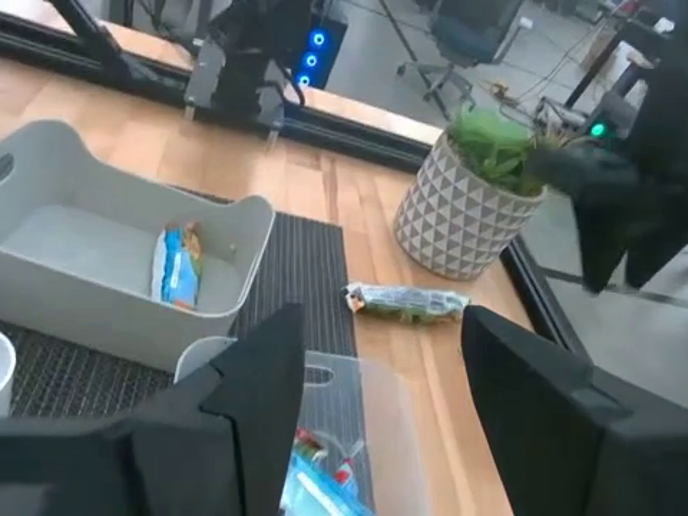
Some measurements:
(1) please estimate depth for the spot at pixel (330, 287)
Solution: 453 millimeters.
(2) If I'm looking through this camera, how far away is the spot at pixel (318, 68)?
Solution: 2542 millimeters.
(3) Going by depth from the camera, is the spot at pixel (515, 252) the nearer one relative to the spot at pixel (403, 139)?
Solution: Yes.
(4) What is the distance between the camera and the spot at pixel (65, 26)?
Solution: 608 millimeters.
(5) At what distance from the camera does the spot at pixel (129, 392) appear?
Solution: 308 millimeters.
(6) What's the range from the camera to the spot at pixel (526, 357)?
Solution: 77 millimeters.
